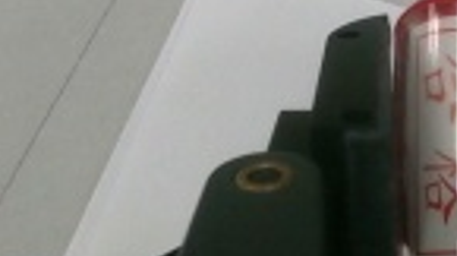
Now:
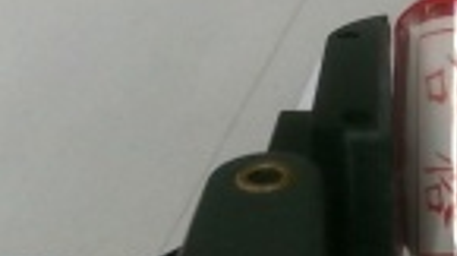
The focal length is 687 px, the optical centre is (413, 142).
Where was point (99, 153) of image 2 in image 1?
out of view
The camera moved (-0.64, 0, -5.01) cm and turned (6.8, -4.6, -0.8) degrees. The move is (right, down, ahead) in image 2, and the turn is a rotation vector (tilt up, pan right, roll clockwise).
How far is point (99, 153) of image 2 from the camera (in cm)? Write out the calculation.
In image 1: out of view, so can't triangulate
Depth by eye ≈ 22.9 cm
